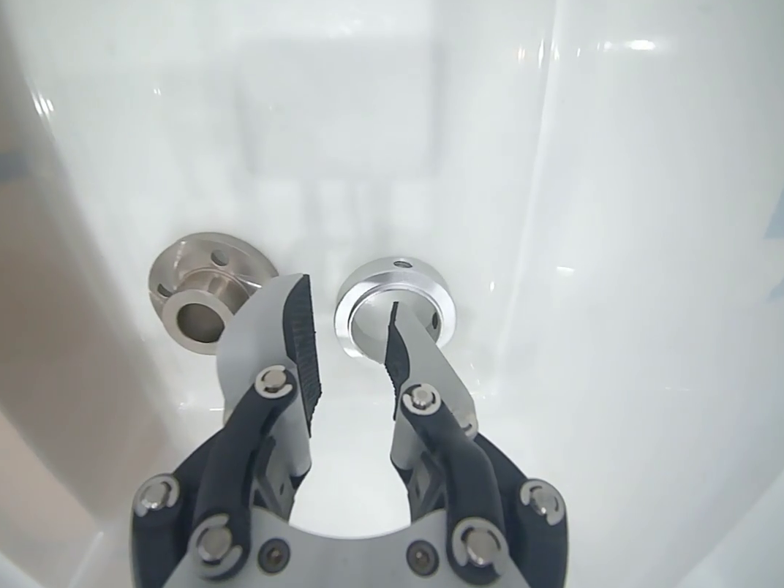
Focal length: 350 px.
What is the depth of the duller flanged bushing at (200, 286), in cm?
13.5
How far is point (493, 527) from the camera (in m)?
0.061
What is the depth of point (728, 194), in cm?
12.2
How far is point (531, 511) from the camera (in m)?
0.069
